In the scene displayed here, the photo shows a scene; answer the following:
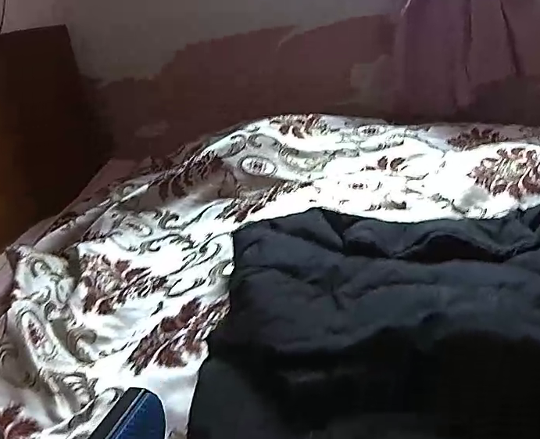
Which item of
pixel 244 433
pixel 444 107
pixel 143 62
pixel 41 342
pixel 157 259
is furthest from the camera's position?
pixel 143 62

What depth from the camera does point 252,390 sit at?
1.346 ft

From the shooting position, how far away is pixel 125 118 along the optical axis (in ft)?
5.66

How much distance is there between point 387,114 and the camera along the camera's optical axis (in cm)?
151.9

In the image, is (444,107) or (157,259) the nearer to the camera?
(157,259)

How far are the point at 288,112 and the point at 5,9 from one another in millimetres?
1027

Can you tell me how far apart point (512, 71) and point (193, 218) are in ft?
3.40

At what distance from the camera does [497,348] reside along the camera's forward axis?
1.191 feet

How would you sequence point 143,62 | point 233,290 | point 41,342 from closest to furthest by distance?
point 233,290 → point 41,342 → point 143,62

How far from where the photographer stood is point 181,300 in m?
0.68

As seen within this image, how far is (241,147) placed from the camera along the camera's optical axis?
45.41 inches

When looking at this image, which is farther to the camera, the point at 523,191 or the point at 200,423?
the point at 523,191

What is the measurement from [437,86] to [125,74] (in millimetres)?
1083

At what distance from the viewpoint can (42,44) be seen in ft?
4.54

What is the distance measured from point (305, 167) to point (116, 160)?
35.58 inches

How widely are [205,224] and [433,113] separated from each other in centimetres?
83.4

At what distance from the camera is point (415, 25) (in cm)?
133.0

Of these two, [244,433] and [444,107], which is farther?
[444,107]

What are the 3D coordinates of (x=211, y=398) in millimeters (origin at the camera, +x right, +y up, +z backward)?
(-56, -156, -406)

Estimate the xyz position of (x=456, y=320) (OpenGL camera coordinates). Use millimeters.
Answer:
(161, -88, -390)

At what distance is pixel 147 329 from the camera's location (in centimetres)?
65.5

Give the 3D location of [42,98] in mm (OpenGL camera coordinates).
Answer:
(-728, 378, -1369)

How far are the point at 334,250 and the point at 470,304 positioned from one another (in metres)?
0.24
